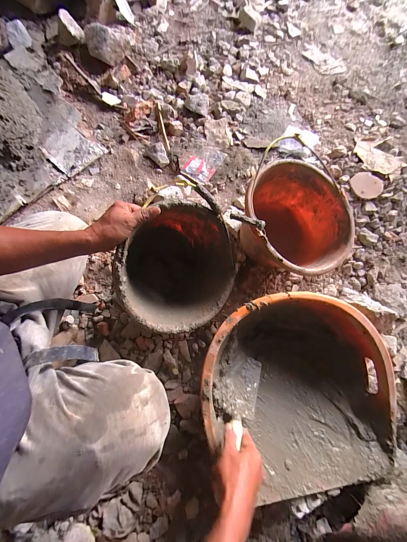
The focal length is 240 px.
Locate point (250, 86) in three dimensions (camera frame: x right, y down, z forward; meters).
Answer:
(0.184, -0.721, 0.920)

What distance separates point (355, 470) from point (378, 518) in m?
0.098

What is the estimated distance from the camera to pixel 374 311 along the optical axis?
61.6 cm

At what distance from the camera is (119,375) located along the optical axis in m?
0.310

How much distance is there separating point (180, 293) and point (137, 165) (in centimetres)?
50.9

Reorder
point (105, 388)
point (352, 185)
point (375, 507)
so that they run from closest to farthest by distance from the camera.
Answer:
point (105, 388) → point (375, 507) → point (352, 185)

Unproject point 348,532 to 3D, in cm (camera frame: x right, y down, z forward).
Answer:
(30.3, 54.7, 49.2)

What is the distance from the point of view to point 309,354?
0.622 meters

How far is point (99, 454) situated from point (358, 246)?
2.616 feet

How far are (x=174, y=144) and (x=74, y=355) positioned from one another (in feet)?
2.542

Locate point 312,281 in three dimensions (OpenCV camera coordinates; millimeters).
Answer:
(324, 30, 701)

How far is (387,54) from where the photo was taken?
993 mm

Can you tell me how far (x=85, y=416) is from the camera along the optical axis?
27.3 centimetres

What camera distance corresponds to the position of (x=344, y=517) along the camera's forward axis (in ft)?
1.725

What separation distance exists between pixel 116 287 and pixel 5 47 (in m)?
1.101

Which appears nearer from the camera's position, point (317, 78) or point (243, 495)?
point (243, 495)

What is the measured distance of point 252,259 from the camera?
2.360ft

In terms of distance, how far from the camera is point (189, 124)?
2.898 feet

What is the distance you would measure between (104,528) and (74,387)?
0.495 m

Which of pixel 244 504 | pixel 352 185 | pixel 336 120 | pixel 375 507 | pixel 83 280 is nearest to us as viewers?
pixel 244 504

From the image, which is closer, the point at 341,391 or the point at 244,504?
the point at 244,504

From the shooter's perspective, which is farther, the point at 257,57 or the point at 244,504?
the point at 257,57

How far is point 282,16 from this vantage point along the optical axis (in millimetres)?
1006
